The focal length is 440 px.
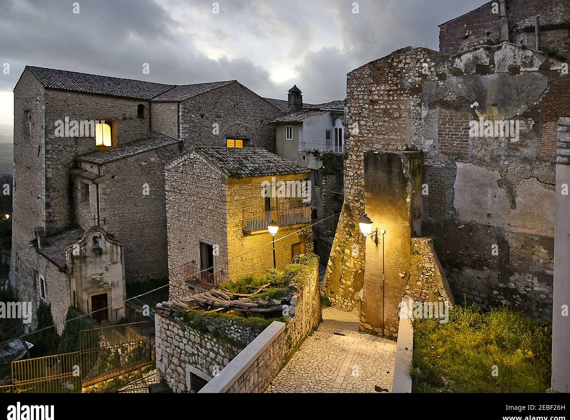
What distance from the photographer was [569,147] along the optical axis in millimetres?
5150

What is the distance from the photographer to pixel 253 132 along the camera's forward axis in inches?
958

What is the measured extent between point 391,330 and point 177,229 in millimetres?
9498

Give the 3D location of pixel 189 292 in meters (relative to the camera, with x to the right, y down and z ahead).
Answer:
(-3.45, 3.00, 15.78)

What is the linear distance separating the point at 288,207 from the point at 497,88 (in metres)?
8.99

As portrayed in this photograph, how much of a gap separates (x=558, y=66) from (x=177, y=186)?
12041mm

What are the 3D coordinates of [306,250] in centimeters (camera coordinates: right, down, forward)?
(84, 153, 1668)

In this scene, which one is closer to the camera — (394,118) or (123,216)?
(394,118)

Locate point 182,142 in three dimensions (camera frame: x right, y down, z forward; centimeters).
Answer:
(-485, -319, 2068)

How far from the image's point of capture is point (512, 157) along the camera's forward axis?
8437mm

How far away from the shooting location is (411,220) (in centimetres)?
926

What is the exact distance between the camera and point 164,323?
362 inches

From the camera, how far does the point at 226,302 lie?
352 inches

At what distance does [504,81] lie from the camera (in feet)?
27.8

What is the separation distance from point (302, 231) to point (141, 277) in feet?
26.8

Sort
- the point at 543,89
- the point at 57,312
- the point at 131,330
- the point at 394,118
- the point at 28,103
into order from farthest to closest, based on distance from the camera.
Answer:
the point at 28,103, the point at 57,312, the point at 131,330, the point at 394,118, the point at 543,89

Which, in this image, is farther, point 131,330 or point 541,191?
point 131,330

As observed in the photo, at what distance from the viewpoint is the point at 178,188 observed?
15834 millimetres

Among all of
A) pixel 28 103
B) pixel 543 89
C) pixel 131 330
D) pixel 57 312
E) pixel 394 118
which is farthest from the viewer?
pixel 28 103

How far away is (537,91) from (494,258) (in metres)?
3.31

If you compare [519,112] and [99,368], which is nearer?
[519,112]

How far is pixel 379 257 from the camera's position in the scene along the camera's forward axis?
31.3 feet

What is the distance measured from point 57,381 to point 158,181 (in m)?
10.3
